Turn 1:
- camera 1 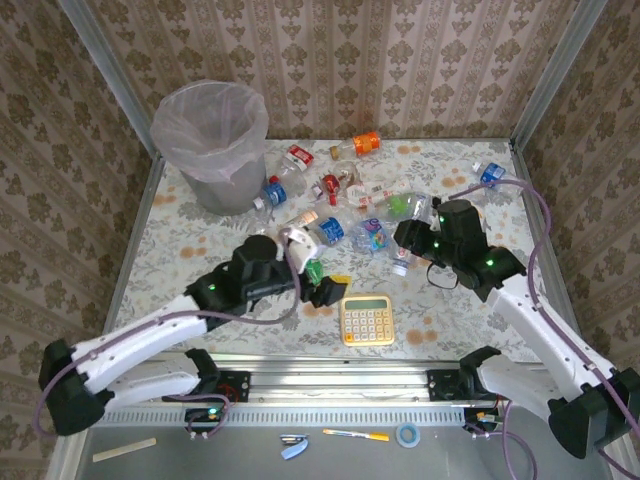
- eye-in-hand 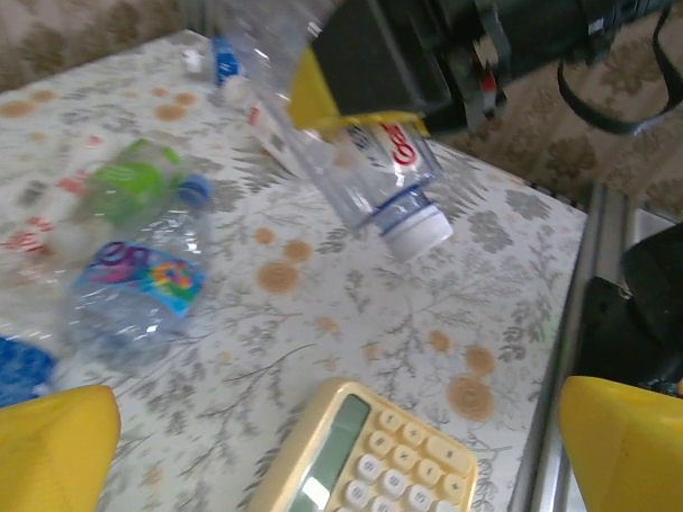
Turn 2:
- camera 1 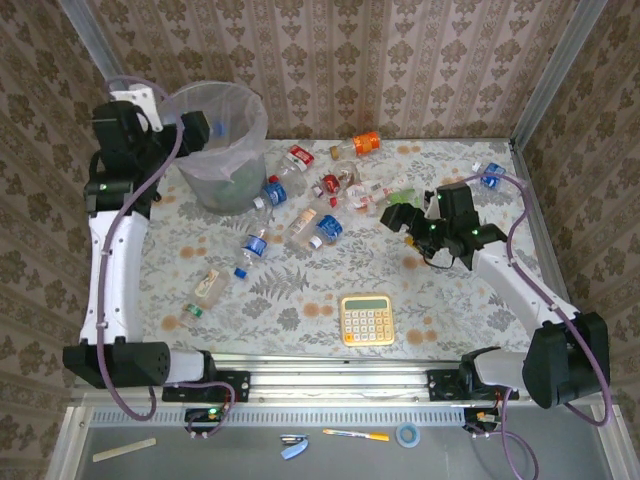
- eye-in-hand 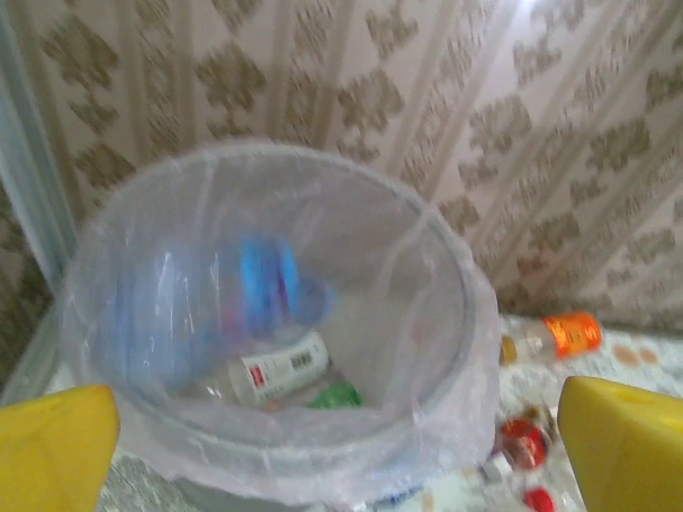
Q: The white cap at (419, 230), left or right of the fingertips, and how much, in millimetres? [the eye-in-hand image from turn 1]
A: 41 mm to the right, more or less.
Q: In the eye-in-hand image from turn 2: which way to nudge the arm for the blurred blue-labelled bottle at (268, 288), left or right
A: Left, as far as I can tell.
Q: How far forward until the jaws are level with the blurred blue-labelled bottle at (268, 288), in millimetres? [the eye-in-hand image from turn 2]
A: I'd say 319 mm.
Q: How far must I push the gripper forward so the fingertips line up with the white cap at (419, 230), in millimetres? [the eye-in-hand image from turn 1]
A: Approx. 119 mm.
